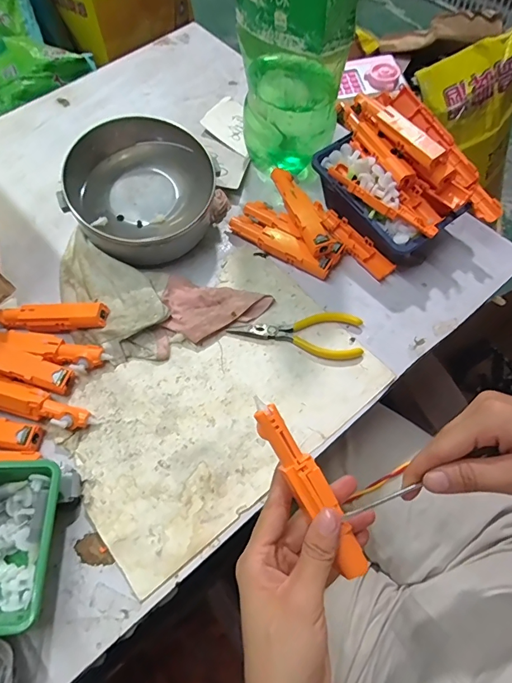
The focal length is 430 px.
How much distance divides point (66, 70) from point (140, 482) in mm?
593

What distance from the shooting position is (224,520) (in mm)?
338

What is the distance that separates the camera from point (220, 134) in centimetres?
53.3

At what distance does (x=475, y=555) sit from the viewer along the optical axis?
0.399 metres

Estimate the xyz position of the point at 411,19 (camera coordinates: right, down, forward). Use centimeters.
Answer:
(56.5, -116.7, 154.7)

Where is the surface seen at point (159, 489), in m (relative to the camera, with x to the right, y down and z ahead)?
(-0.079, 0.121, 0.349)

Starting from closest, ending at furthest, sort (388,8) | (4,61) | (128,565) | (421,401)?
(128,565) < (4,61) < (421,401) < (388,8)

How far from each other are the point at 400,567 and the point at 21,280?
0.482 metres

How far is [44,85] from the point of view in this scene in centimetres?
59.8

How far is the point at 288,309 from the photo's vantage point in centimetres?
42.9

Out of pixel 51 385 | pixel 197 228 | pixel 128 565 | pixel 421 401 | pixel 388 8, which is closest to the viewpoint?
pixel 128 565

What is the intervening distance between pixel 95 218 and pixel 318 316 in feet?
0.791

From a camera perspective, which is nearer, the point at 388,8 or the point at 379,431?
the point at 379,431

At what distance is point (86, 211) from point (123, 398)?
0.189 meters

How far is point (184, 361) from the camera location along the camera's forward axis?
40.4cm

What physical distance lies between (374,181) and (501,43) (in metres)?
0.282

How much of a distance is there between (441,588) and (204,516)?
8.88 inches

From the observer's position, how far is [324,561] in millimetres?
254

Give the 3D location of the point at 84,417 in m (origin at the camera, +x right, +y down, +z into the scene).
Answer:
(-0.148, 0.065, 0.366)

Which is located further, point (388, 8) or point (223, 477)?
point (388, 8)

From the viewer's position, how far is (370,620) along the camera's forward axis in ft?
1.298

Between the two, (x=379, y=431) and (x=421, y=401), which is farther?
(x=421, y=401)

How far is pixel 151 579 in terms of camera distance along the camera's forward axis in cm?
31.9
